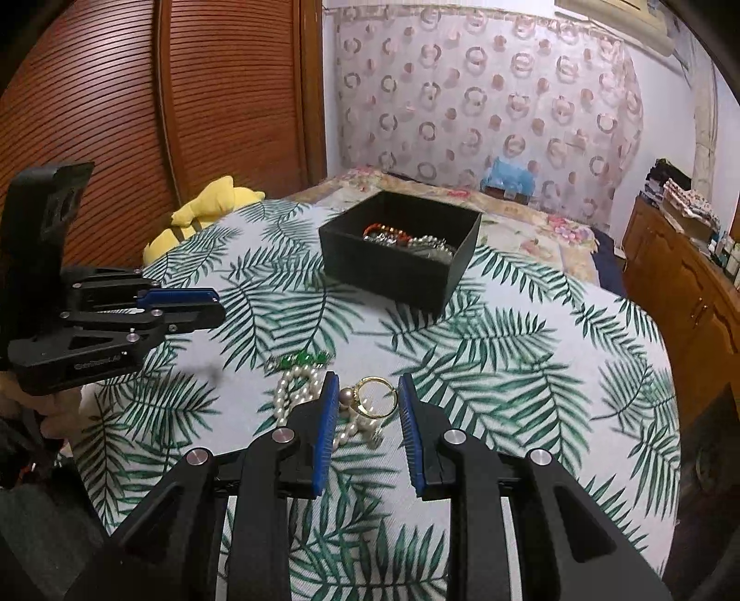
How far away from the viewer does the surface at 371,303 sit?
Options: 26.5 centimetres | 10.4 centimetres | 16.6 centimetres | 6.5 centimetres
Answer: 26.5 centimetres
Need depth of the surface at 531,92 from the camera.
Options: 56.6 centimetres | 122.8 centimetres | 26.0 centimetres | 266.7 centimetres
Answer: 122.8 centimetres
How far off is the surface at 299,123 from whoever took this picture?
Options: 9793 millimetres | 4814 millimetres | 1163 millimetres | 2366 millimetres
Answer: 1163 millimetres
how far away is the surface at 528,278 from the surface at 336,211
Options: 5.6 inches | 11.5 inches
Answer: 11.5 inches
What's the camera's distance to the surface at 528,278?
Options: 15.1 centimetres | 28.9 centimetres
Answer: 28.9 centimetres
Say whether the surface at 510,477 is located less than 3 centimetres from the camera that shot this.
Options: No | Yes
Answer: No
